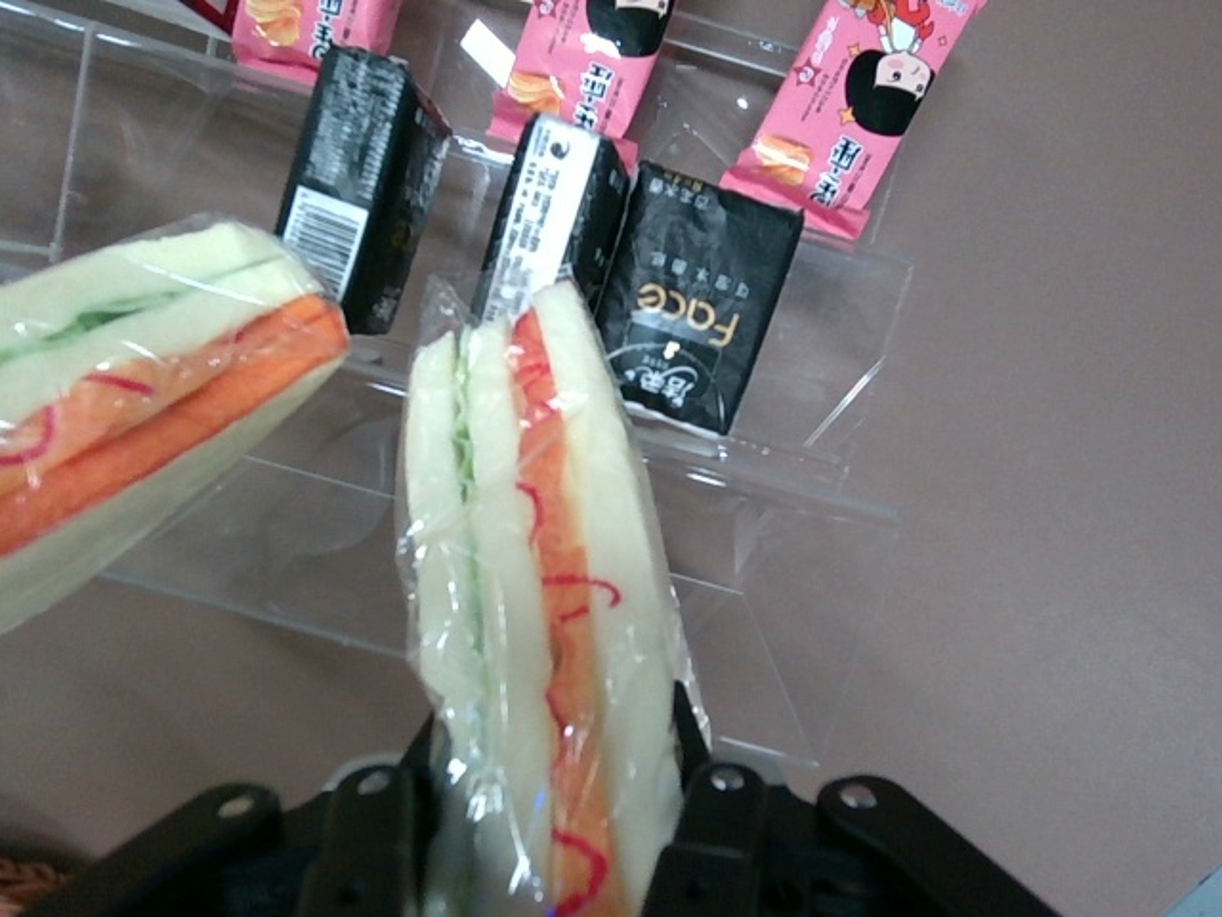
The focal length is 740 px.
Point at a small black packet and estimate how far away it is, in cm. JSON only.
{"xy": [375, 138], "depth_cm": 19.5}
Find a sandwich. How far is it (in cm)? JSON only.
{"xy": [155, 354], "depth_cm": 15.8}
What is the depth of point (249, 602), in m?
0.350
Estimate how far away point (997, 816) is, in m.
0.372
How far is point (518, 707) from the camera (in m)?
0.125
